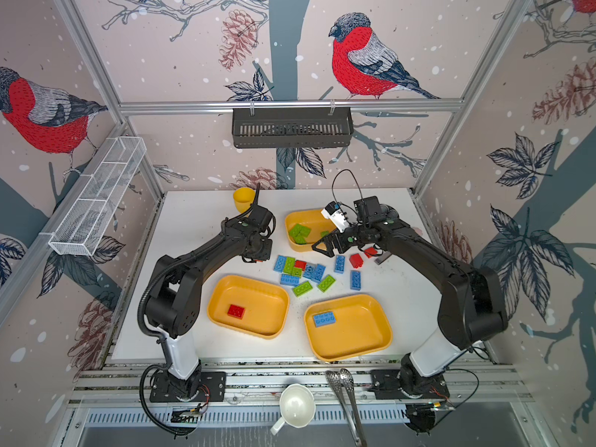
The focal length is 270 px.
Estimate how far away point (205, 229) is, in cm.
112.7
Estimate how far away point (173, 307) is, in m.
0.488
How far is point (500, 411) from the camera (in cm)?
71.9
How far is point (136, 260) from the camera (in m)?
1.084
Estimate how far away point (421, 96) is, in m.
0.965
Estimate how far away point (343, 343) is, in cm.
82.5
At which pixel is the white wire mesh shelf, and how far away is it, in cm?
(78, 232), 71.2 cm
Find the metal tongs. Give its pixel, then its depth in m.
(342, 381), 0.704 m
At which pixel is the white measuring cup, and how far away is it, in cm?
(298, 405), 70.8 cm
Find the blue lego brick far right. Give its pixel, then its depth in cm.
(355, 275), 95.6 cm
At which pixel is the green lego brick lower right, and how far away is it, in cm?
(327, 281), 95.0 cm
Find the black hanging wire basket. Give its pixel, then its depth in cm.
(259, 128), 110.3 cm
